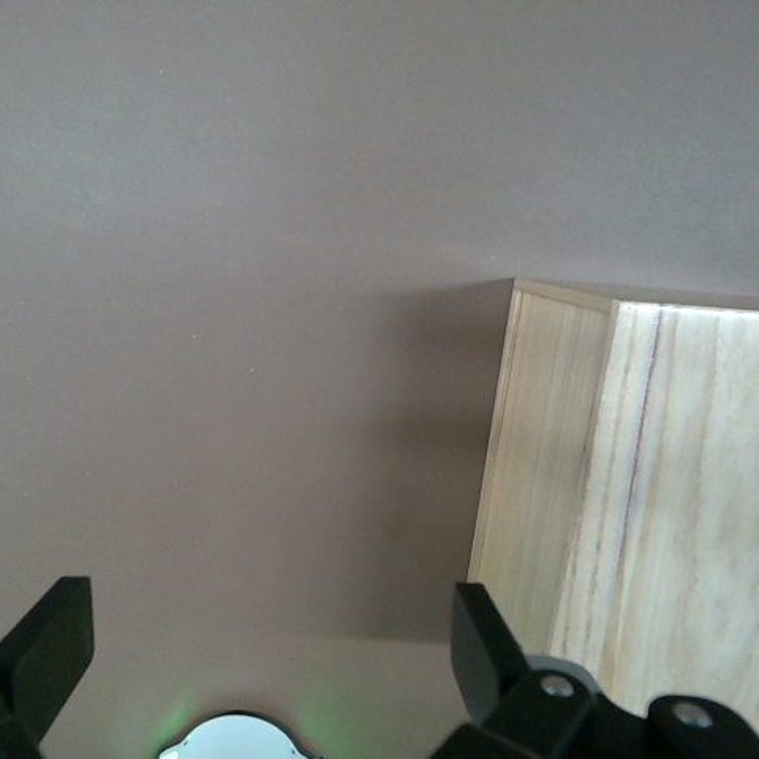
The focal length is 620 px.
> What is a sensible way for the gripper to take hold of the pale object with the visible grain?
Grip it gently by an edge
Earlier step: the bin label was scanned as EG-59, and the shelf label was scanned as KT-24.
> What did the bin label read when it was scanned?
EG-59
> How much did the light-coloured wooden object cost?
Can't tell from the photo
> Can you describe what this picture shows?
A pale wooden box-like object sits on a plain greyish-brown surface, with black gripper fingers and part of a rounded white object at the bottom edge.
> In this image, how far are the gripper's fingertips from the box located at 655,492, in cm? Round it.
About 36 cm from the box located at 655,492.
